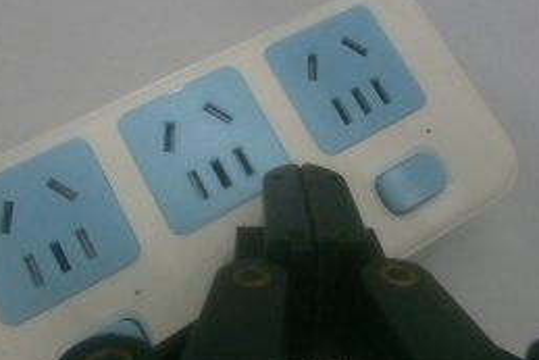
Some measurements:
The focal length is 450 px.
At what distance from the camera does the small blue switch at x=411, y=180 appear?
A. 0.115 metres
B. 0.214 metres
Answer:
A.
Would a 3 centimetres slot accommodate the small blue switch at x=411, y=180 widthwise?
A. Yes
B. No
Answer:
A.
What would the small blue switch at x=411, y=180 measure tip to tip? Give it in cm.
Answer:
1.9 centimetres
